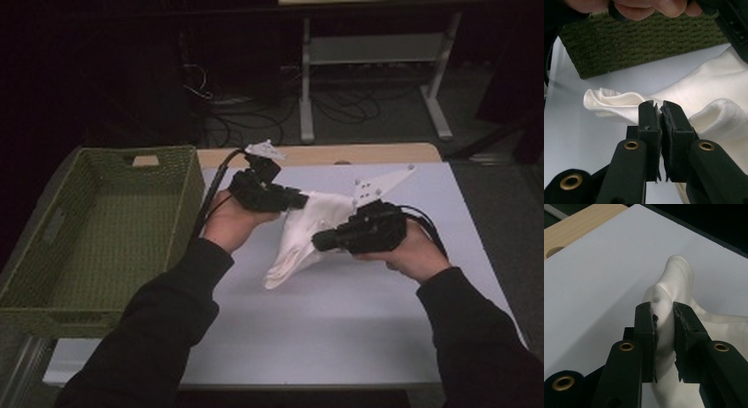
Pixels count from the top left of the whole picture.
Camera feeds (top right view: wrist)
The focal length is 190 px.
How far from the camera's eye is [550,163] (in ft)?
0.856

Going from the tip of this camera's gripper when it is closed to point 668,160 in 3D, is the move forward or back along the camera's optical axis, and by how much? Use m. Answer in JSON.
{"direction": "back", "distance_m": 0.033}

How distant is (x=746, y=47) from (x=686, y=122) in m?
0.051

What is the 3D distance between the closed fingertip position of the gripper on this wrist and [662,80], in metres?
0.237

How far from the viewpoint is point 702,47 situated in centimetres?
38.3

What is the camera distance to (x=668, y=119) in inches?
3.34

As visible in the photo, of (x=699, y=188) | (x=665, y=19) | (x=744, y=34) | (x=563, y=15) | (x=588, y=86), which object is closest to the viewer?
(x=699, y=188)

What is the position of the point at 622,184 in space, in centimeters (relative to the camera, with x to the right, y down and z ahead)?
(-0.6, 2.3, 5.1)

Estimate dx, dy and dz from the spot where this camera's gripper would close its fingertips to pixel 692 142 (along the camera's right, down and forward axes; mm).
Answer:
(13, 9, -42)

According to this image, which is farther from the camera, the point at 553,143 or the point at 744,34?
the point at 553,143

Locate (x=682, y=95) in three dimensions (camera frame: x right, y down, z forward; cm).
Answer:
(2.4, -0.4, 12.6)

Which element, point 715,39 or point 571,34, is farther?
point 715,39

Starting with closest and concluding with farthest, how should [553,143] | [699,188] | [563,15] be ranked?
[699,188] < [563,15] < [553,143]

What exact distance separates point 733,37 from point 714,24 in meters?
0.279

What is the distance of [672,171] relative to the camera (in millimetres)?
77

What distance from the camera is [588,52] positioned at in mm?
330

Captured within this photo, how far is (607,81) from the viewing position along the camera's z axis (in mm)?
361

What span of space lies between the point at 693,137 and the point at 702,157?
0.039ft

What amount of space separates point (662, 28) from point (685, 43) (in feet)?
0.203

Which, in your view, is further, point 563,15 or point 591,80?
point 591,80

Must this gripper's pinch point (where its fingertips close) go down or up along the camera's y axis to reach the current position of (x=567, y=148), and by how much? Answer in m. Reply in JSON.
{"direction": "down", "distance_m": 0.063}

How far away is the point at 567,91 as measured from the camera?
1.167ft

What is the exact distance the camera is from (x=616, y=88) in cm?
34.4

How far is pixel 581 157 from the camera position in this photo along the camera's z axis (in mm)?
262

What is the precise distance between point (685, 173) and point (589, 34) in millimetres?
293

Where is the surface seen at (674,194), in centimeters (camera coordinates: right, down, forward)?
(3.2, 10.4, 20.9)
